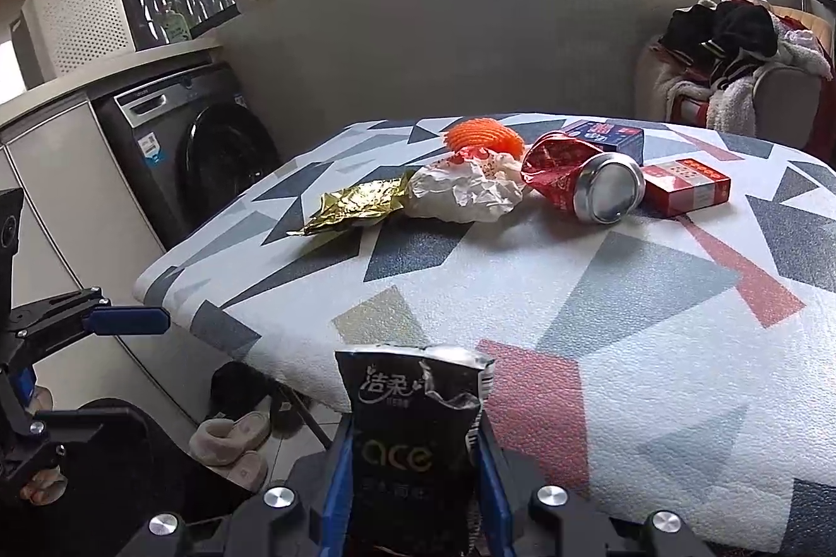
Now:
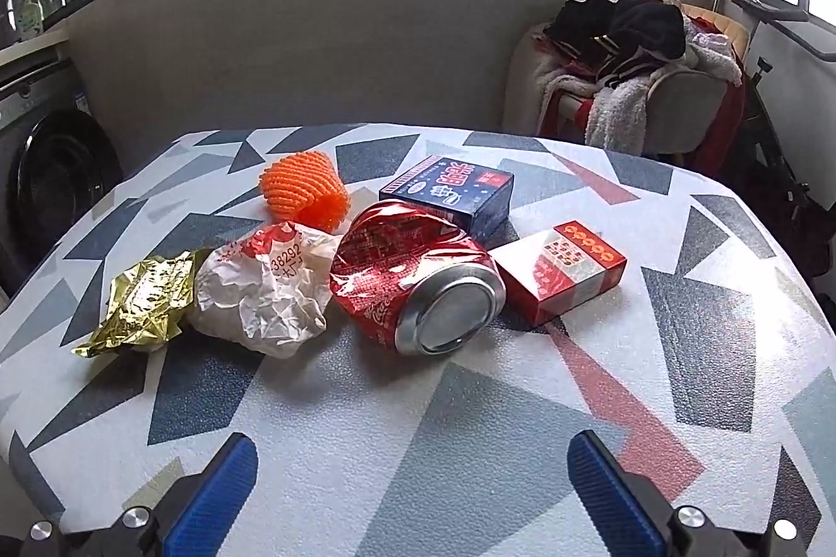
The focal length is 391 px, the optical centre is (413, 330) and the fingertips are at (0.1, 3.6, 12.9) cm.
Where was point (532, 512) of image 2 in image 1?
[680, 307]
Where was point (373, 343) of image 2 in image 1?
[554, 215]
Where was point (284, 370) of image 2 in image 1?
[483, 237]
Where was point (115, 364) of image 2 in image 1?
[327, 244]
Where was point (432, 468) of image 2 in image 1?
[603, 282]
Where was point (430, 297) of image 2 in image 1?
[595, 169]
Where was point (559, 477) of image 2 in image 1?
[698, 291]
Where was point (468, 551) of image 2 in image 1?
[636, 326]
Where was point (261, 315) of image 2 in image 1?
[472, 191]
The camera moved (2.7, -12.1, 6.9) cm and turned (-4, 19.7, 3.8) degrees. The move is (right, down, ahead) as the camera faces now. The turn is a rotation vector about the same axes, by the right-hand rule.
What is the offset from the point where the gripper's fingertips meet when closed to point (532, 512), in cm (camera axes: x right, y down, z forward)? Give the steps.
Match in image 1: (680, 307)
Lens distortion: too large to triangulate
Estimated depth ≈ 16.3 cm
Right of the camera ≈ 5.6 cm
Down from the camera ≈ 8.6 cm
From the fingertips = (right, down, depth) - fingertips = (5.6, 8.6, 16.3) - (0.1, 3.6, 12.9) = (5.5, 5.0, 3.4) cm
If I closed now, would that point be between the fingertips? no
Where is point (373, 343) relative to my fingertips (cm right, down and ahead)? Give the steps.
Match in image 1: (554, 215)
Lens distortion: small
Without the rotation = (554, 215) rotated by (4, -19.7, -3.8) degrees = (407, 188)
Disparity in y = 188 - 343 = -155 px
Pixels from centre = 188 - 330 = -142 px
Depth = (focal length * move down - pixels from centre * move ahead) / disparity = (391 * (-12.1) - (-142) * 6.9) / (-155) = (-4731.1 - (-979.8)) / (-155) = -3751.3 / (-155) = 24.2 cm
Right of the camera = (x - centre x) * depth / focal length = (373 - 413) * 24.2 / 391 = -2.5 cm
Down from the camera = (y - centre y) * depth / focal length = (343 - 330) * 24.2 / 391 = 0.8 cm
From the fingertips = (right, down, depth) - fingertips = (-2.5, 0.8, 24.2) - (0.1, 3.6, 12.9) = (-2.6, -2.8, 11.3) cm
If I closed now, would that point be between the fingertips? no
